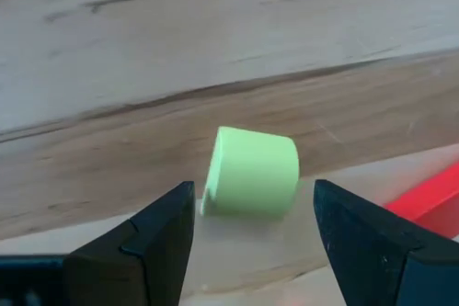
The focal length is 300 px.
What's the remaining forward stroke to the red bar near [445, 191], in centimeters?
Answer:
2.5 centimeters
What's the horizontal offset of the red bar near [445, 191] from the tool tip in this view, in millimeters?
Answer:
89 millimeters right
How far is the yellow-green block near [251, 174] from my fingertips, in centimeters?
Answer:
0.9 centimeters
